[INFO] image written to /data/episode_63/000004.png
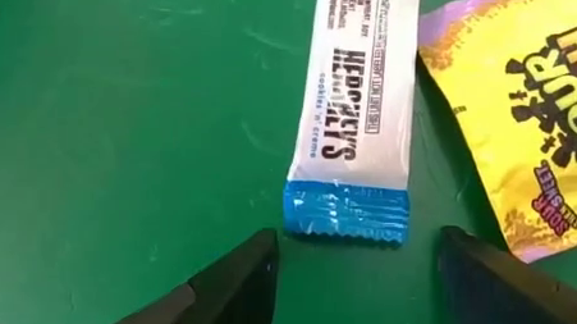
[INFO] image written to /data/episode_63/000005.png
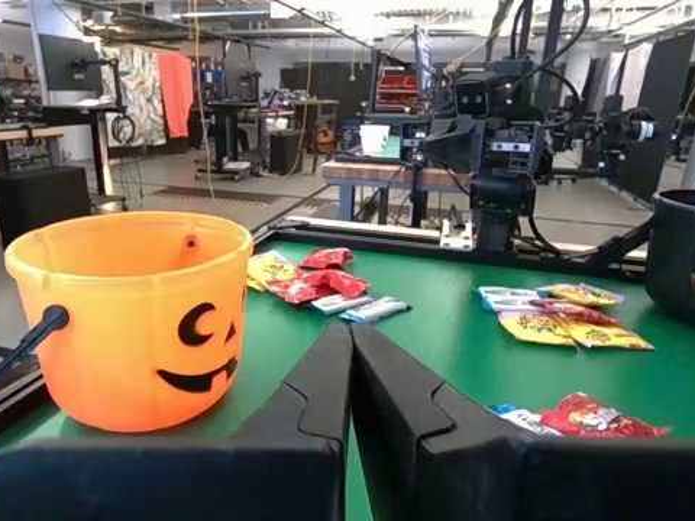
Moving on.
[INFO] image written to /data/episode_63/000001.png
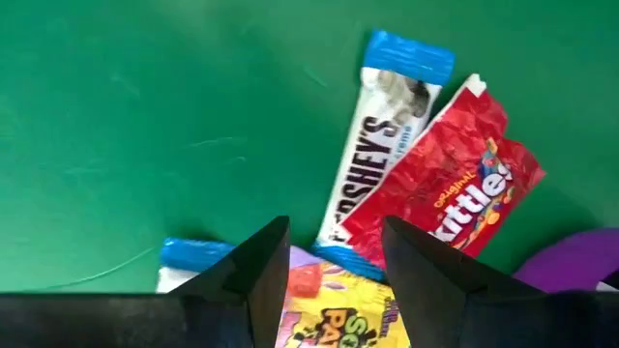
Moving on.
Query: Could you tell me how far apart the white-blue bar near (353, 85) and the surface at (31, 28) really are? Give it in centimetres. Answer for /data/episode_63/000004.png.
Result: Straight-line distance, the white-blue bar near (353, 85) to the surface at (31, 28): 9.7 cm.
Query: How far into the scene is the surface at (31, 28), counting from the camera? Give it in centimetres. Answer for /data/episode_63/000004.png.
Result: The camera is separated from the surface at (31, 28) by 12.9 cm.
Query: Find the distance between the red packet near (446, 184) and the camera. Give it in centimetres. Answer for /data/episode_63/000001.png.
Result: Along the camera's viewing axis, the red packet near (446, 184) is 12.6 cm out.
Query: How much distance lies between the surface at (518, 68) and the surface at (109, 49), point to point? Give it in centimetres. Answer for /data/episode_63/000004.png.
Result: The surface at (109, 49) lies at a distance from the surface at (518, 68) of about 11.3 cm.
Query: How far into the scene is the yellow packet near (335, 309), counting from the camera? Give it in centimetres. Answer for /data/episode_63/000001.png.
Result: The yellow packet near (335, 309) appears at a camera distance of 13.9 cm.
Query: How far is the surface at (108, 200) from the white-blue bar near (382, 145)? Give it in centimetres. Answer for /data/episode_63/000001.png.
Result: The distance separating the surface at (108, 200) and the white-blue bar near (382, 145) is roughly 10.6 cm.
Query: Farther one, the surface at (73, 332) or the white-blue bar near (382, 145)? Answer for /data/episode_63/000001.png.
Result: Of the surface at (73, 332) and the white-blue bar near (382, 145), the one with the larger depth is the white-blue bar near (382, 145).
